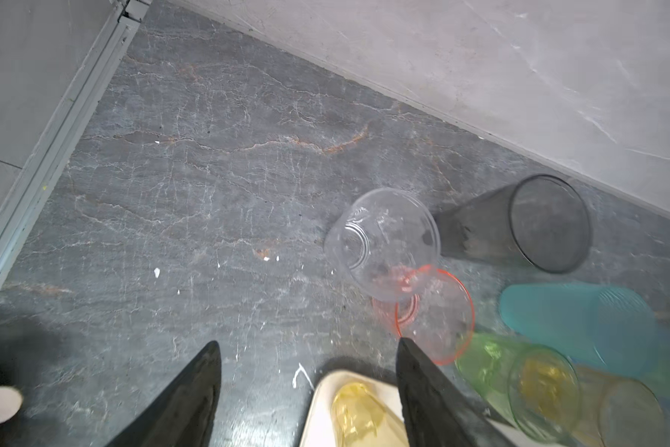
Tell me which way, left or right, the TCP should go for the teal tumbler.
Right
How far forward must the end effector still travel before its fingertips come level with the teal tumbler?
108 mm
